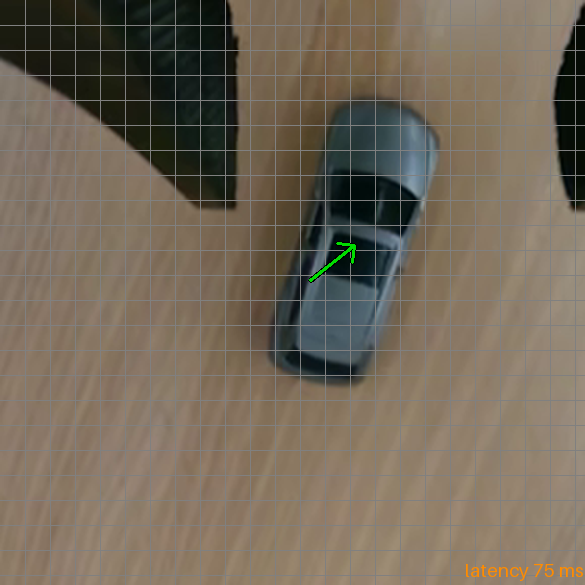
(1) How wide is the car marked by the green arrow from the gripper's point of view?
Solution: Somewhere near 2.5 centimeters.
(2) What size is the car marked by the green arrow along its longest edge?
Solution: 6.7 centimeters, roughly.
